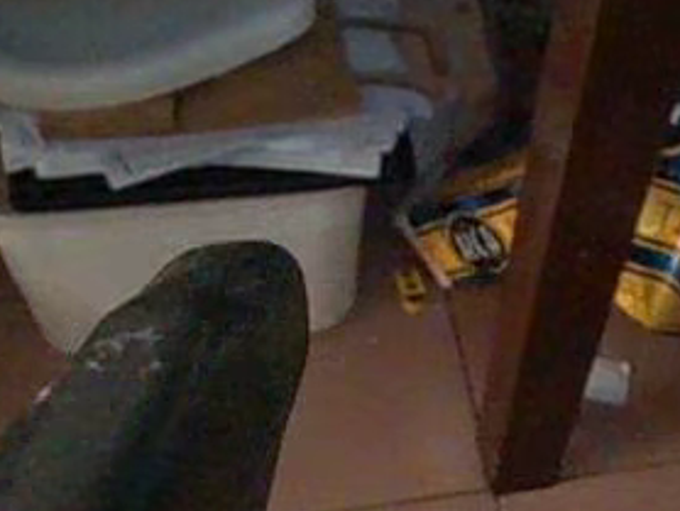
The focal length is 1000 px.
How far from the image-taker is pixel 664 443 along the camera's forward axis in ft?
2.929

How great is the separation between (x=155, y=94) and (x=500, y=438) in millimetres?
385

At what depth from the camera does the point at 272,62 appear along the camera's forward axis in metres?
0.840

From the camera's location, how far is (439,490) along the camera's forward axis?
2.874ft

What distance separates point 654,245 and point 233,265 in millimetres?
793

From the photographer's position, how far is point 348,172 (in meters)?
0.807

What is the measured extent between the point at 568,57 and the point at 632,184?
0.098m

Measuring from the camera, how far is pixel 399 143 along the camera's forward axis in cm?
85.5

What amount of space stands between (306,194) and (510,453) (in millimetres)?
268

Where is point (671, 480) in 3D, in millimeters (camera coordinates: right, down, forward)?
(300, 206, 870)

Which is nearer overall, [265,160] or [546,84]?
[546,84]

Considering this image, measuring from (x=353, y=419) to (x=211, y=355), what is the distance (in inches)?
33.82

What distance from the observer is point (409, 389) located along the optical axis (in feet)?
3.085

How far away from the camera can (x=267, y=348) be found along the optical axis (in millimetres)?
90

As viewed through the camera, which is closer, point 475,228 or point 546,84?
point 546,84

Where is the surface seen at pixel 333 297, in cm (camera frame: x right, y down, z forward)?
(-0.2, 4.0, 94.5)

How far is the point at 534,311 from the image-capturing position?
26.42 inches

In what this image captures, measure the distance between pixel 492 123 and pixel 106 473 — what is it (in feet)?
3.181

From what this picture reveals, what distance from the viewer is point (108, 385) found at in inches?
2.87

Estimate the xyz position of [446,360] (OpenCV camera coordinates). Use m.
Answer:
(0.104, 0.102, 0.957)
